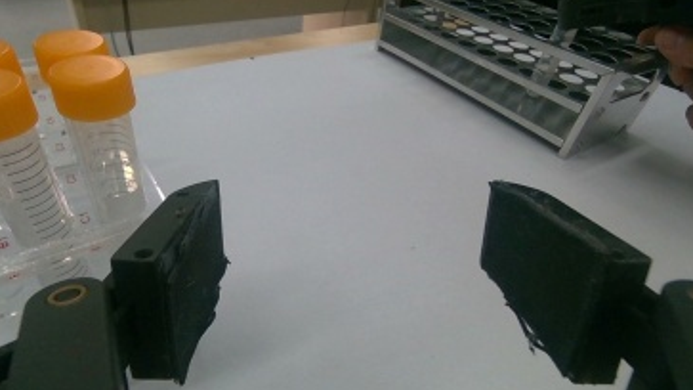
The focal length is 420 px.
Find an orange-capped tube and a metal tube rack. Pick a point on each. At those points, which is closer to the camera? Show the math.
Orange-capped tube: pixel (65, 44), depth ≈ 12.5 cm
Metal tube rack: pixel (470, 33), depth ≈ 39.5 cm
Depths: 12.5 < 39.5
Closer to the camera: orange-capped tube
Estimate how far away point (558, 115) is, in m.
0.330
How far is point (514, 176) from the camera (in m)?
0.305
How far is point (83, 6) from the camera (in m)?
1.311
